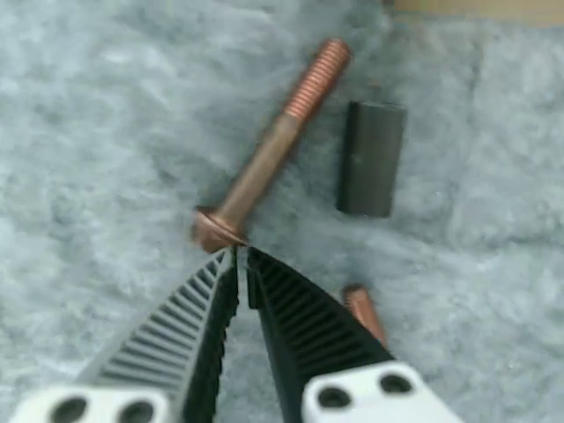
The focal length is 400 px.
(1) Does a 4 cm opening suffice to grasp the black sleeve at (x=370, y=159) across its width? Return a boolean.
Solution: True
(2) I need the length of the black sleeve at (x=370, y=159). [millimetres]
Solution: 37 mm.
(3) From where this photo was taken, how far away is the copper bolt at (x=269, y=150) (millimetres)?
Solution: 129 mm.
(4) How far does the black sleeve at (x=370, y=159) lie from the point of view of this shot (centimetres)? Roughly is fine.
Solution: 13 cm.
